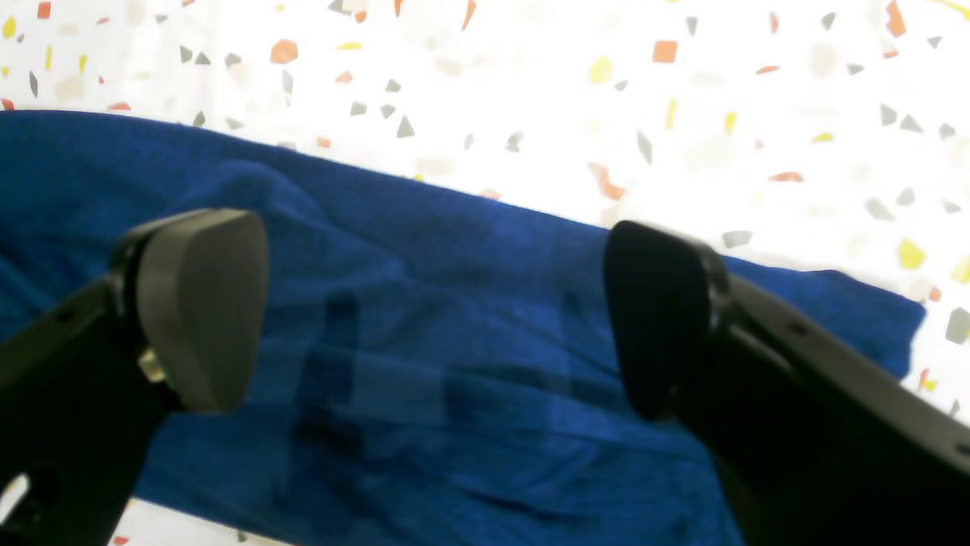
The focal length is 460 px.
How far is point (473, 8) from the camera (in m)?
0.204
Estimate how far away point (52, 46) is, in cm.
24.3
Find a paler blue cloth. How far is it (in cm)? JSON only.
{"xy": [435, 451], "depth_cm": 21.2}
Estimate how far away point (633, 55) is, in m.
0.193
